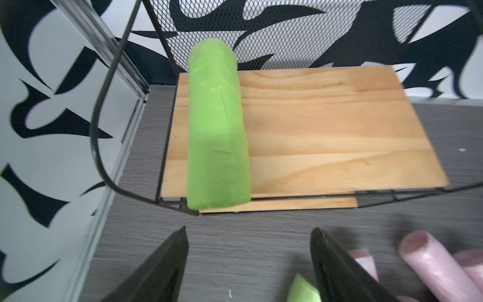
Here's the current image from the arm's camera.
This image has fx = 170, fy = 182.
Q1. If the arm is centered on the labelled pink roll seen at x=423, y=252 and needs to be centered on the green roll seen at x=218, y=161, does it move right or left in the camera view?
A1. left

Q2. Is this statement false or true: the labelled pink roll seen at x=423, y=252 is not to the right of the green roll seen at x=218, y=161?
A2. false

Q3. Consider two claims. First: the labelled pink roll seen at x=423, y=252 is farther from the lens than the green roll seen at x=218, y=161. Second: the green roll seen at x=218, y=161 is farther from the lens than the labelled pink roll seen at x=423, y=252. Which one is correct, the second claim or the first claim?
A3. the first claim

Q4. Suppose one were moved onto the camera's line of sight to the other, both keeping their distances. Which of the labelled pink roll seen at x=423, y=252 or the green roll seen at x=218, y=161 would do the blocking?
A4. the green roll

